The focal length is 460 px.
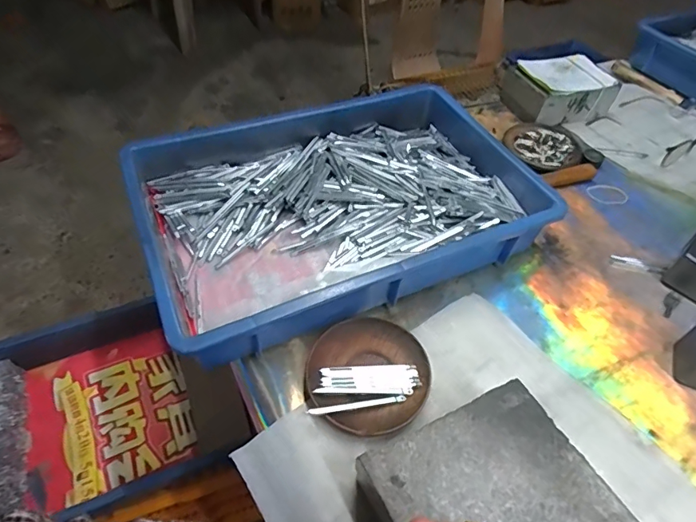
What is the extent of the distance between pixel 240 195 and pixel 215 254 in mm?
83

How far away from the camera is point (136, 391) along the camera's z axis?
2.319 feet

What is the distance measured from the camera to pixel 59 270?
44.28 inches

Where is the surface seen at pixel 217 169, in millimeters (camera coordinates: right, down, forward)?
(-160, -112, 568)

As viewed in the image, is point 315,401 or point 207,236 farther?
point 207,236

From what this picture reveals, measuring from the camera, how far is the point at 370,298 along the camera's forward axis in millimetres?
481

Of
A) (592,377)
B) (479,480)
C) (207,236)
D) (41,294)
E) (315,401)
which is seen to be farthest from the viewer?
(41,294)

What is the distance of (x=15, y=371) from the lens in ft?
2.29

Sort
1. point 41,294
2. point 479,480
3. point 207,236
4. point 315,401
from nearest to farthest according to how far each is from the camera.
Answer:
point 479,480 → point 315,401 → point 207,236 → point 41,294

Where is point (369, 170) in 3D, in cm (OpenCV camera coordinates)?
(2.7, -11.4, 58.3)

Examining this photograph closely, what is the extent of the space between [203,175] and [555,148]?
50.4cm

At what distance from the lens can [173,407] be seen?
2.271 feet

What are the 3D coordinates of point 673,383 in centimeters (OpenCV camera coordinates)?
(32.0, 12.1, 45.7)

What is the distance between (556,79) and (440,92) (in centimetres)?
20.7

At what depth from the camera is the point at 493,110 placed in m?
0.76

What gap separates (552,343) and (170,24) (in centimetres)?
171.2

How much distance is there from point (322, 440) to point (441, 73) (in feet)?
2.93

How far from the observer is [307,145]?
0.60m

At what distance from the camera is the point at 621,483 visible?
393mm

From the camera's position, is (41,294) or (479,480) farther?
(41,294)

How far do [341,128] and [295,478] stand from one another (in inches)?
16.81

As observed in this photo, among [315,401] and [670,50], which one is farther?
[670,50]

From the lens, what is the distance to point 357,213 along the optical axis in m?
0.55
